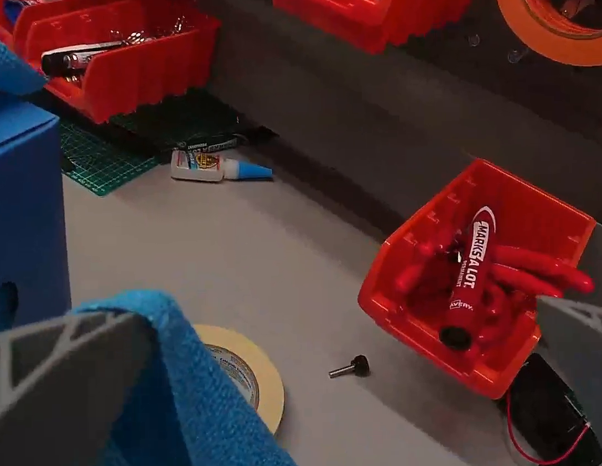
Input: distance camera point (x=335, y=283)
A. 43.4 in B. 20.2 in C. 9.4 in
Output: B
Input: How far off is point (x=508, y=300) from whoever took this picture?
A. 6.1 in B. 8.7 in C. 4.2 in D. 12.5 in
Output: D
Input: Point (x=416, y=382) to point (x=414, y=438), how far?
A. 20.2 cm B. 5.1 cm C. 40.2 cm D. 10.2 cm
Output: B
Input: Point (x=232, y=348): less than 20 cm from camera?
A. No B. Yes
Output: A
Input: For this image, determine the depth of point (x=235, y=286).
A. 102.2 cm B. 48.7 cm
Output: B
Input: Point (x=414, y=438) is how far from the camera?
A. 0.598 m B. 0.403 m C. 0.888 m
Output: B
